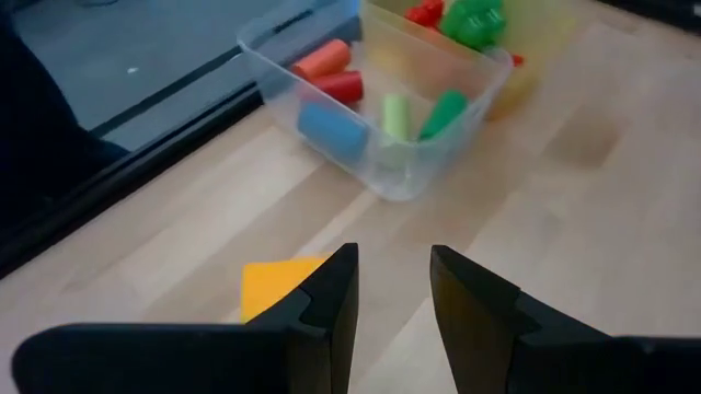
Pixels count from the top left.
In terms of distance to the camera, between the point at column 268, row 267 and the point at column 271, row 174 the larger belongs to the point at column 271, row 174.
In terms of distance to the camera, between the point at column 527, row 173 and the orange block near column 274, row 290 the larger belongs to the point at column 527, row 173.
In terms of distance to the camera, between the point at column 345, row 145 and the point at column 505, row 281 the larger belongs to the point at column 345, row 145.
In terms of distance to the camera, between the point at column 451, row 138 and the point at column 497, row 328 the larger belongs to the point at column 451, row 138.
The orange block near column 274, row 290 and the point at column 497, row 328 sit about 18.0cm from each other.
